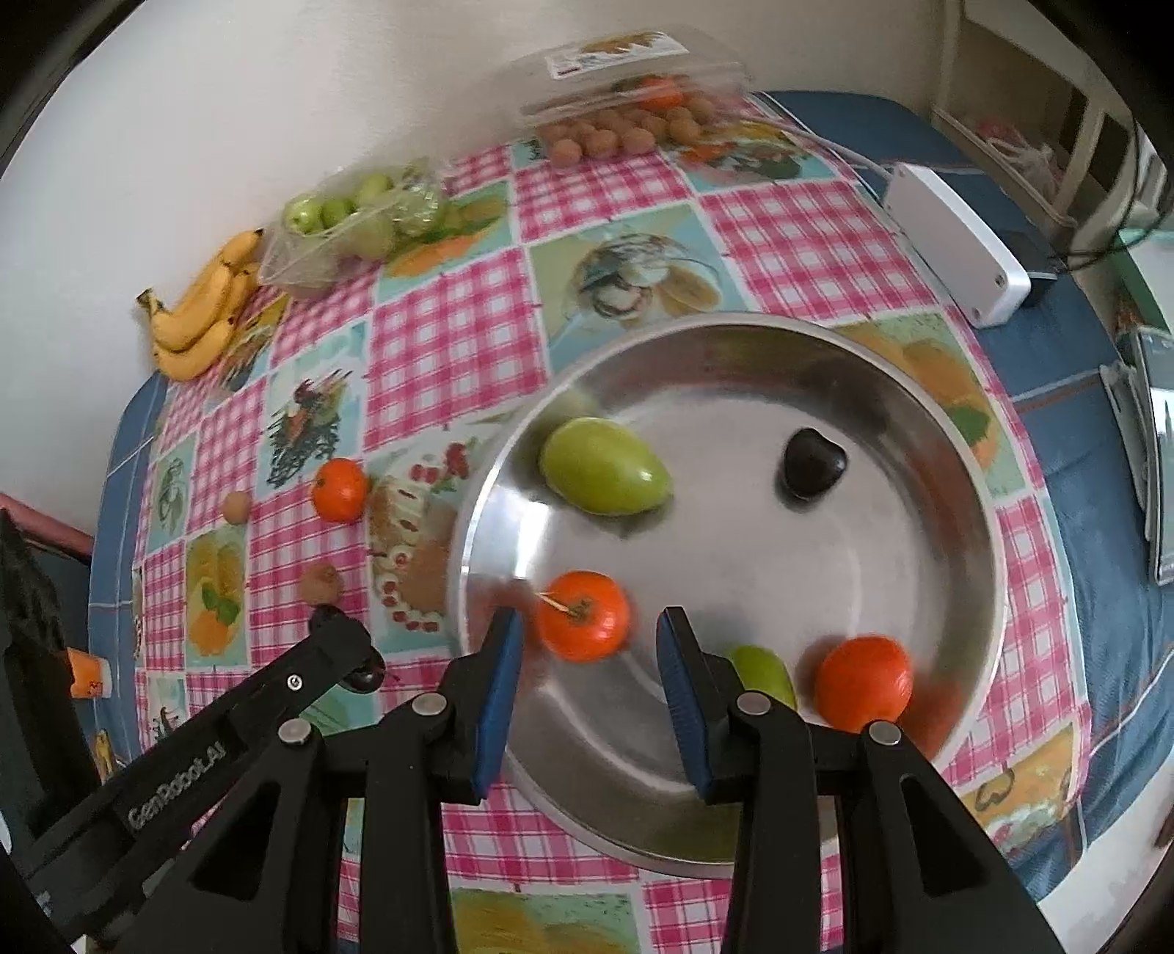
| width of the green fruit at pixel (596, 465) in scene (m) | 0.052 |
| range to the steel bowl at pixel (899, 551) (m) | 0.168 |
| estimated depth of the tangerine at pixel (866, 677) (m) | 0.136 |
